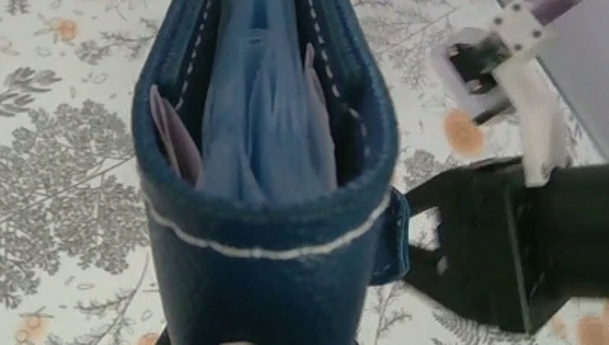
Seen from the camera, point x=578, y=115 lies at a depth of 68 centimeters.
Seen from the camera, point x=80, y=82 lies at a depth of 40 centimeters.
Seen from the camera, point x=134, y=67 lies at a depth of 42 centimeters.
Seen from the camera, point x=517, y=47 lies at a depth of 30 centimeters.
